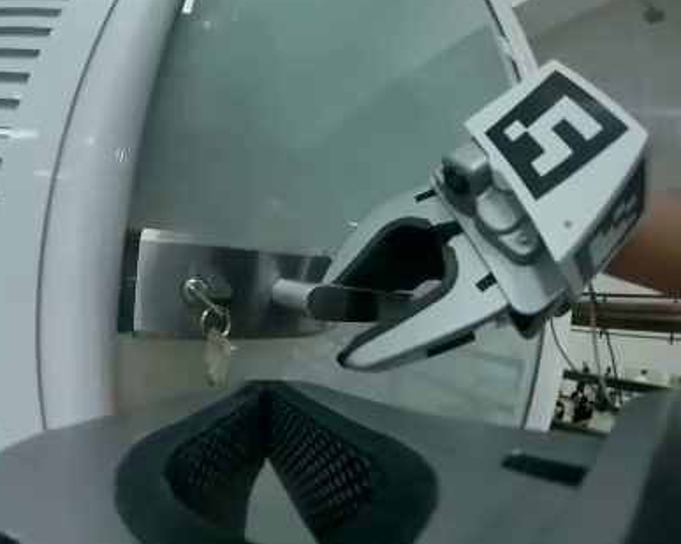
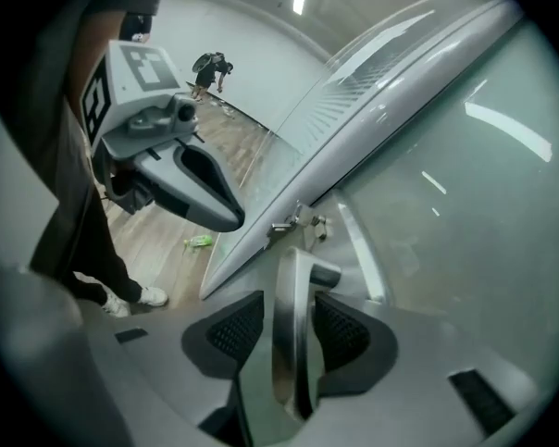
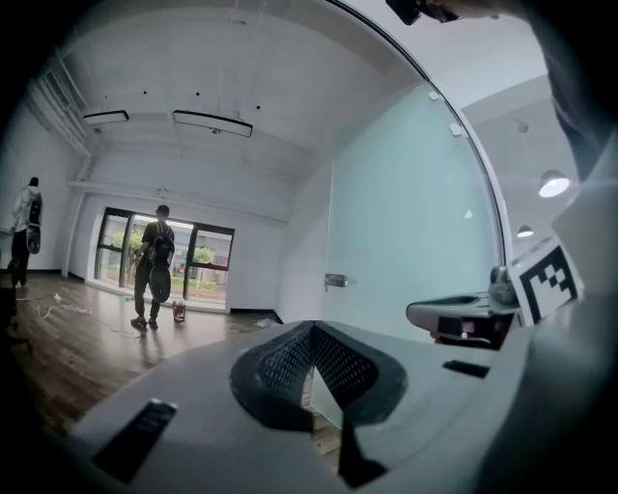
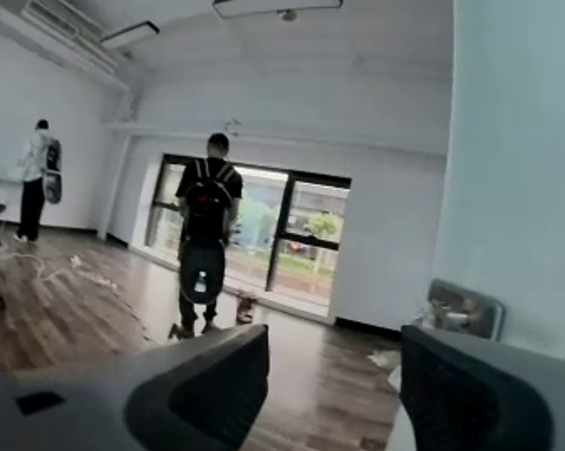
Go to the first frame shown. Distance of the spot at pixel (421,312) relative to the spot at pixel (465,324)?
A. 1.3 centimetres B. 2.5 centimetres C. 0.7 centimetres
B. 2.5 centimetres
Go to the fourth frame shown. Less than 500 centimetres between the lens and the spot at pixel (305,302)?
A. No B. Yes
B. Yes
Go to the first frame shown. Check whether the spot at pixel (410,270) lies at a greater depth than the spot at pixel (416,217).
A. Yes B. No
A. Yes
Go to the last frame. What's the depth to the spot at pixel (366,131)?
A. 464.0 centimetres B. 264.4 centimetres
B. 264.4 centimetres
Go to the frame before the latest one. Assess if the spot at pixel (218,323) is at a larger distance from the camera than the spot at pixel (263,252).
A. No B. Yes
A. No
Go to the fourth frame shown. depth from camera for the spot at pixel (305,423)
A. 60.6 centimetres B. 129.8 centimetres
B. 129.8 centimetres
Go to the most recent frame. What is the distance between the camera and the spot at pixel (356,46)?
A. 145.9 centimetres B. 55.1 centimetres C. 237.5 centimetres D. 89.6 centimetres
C. 237.5 centimetres
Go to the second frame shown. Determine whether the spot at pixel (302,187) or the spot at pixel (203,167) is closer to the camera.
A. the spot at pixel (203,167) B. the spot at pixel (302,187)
A. the spot at pixel (203,167)
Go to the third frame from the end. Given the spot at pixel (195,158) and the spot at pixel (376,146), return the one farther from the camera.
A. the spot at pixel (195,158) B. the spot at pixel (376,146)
B. the spot at pixel (376,146)
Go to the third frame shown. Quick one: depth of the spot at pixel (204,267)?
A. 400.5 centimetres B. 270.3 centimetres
B. 270.3 centimetres
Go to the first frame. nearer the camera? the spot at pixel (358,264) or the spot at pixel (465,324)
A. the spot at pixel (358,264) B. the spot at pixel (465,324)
B. the spot at pixel (465,324)
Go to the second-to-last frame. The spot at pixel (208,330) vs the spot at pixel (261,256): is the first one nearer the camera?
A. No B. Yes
B. Yes
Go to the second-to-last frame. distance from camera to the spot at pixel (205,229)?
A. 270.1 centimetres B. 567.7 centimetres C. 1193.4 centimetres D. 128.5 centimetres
A. 270.1 centimetres
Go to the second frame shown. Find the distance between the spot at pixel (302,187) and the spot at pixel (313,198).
2.8 centimetres
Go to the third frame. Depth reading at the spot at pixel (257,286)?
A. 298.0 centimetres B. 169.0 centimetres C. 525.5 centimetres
A. 298.0 centimetres
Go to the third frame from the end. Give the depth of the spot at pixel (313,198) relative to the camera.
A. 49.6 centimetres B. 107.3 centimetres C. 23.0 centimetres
C. 23.0 centimetres
